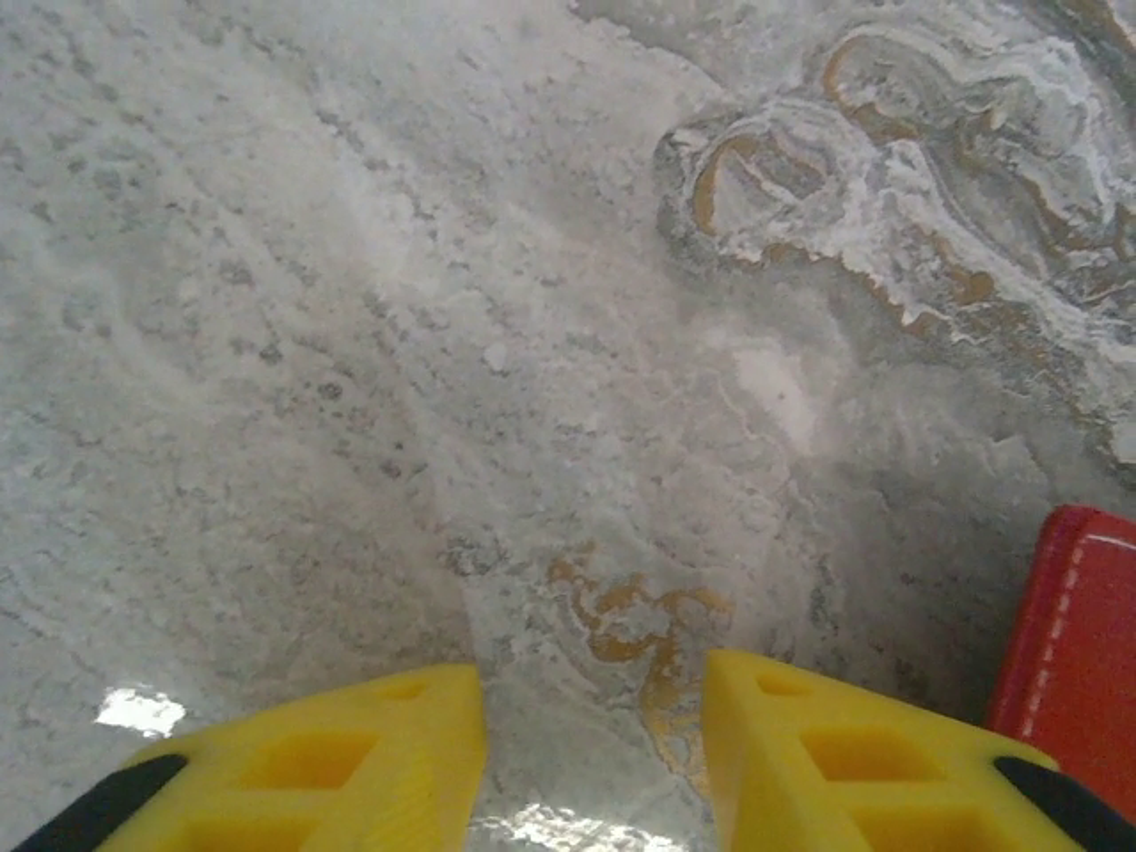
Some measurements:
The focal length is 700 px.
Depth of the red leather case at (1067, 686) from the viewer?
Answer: 7.9 centimetres.
